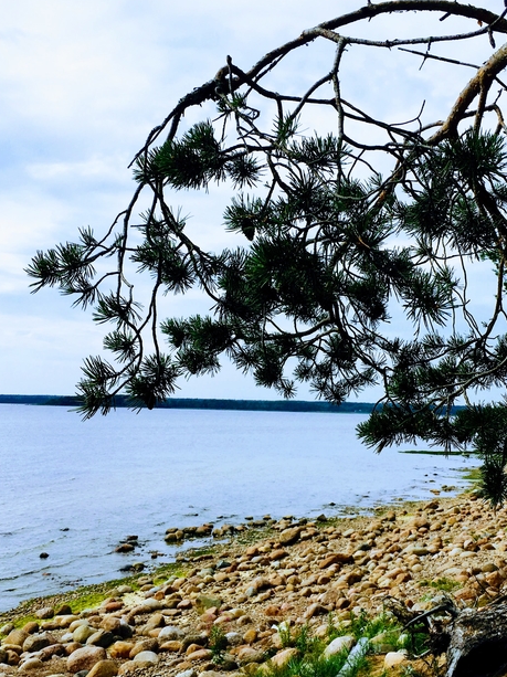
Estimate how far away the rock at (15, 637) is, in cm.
677.5
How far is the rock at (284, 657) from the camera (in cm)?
500.2
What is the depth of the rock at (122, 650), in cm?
596.5
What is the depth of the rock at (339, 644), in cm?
477.7
